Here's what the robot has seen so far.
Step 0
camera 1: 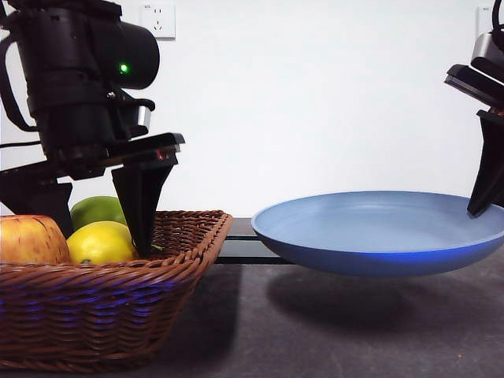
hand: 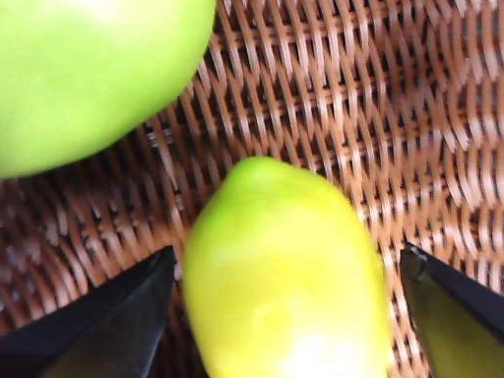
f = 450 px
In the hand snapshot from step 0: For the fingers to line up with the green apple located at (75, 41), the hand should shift 3.6 centimeters left.
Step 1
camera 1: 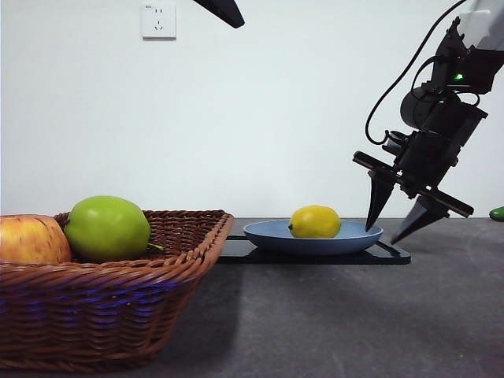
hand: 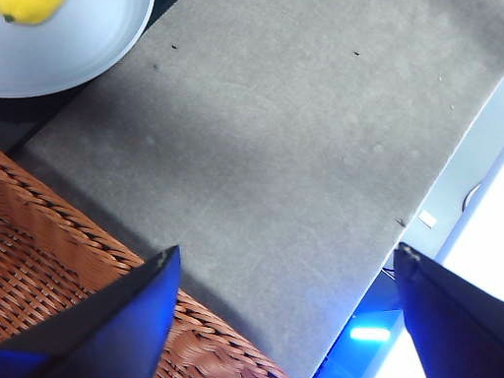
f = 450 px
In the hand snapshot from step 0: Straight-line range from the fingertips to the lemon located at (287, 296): 2.4 centimeters.
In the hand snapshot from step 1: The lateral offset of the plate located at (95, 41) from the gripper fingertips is 15.9 centimeters left.
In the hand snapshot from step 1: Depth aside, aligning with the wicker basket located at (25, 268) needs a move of 18.5 centimeters left and 10.5 centimeters down.
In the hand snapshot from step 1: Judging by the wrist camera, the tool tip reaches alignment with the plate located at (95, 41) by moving up.
